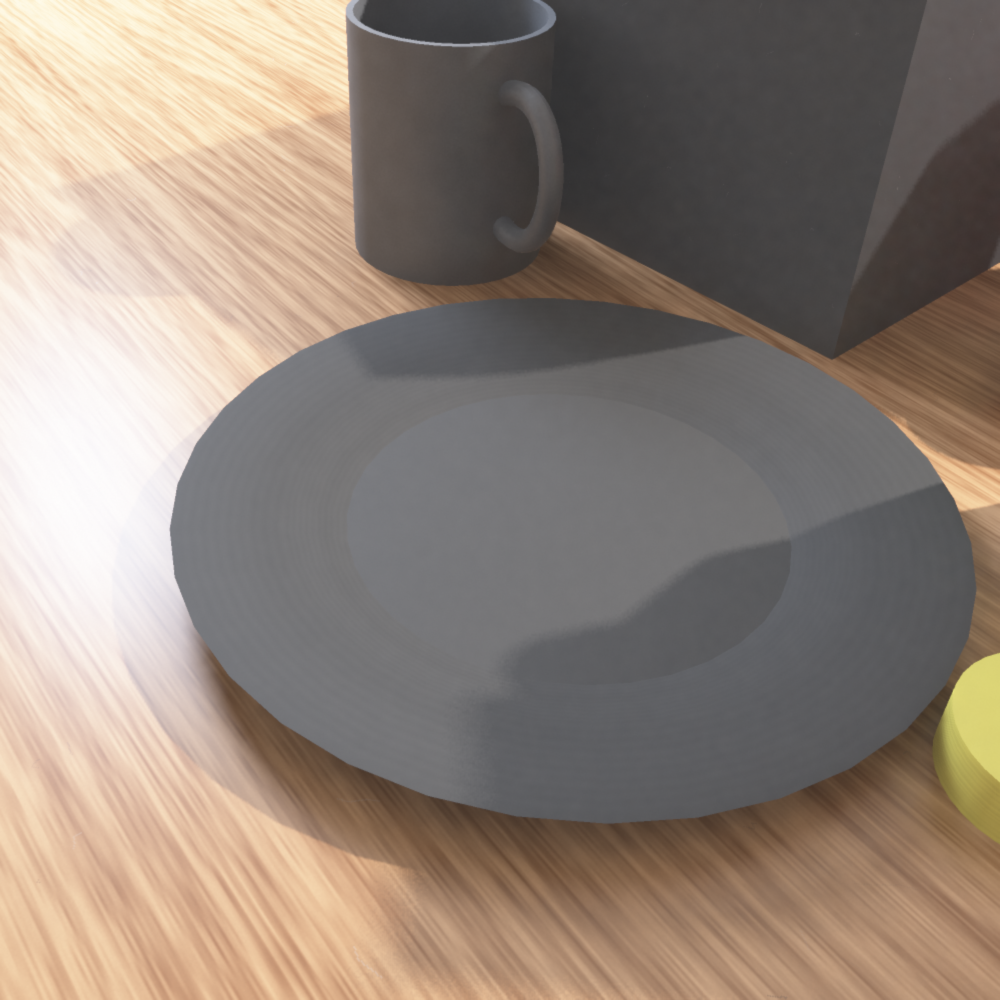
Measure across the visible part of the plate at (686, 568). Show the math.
Physical span ≈ 24.5 cm
Edge pixels: (170, 527), (975, 592)
Apparent span = sqrt((975 - 170)^2 + (592 - 527)^2) = 808 px
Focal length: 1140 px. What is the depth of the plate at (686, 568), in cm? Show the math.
Distance = focal length * physical span / apparent span = 1140 * 24.5 / 808 = 34.6 cm
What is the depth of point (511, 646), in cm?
33.4
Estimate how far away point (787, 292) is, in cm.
47.5
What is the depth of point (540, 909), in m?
0.27
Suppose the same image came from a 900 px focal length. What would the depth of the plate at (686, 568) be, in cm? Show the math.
Distance = focal length * physical span / apparent span = 900 * 24.5 / 808 = 27.3 cm
